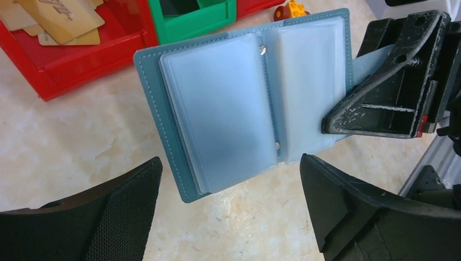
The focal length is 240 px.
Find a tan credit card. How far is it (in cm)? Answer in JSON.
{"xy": [68, 18], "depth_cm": 24.6}
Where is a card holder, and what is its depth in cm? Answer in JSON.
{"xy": [244, 86], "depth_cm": 14.7}
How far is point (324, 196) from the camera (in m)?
0.112
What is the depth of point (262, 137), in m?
0.163
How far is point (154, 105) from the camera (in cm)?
13.5
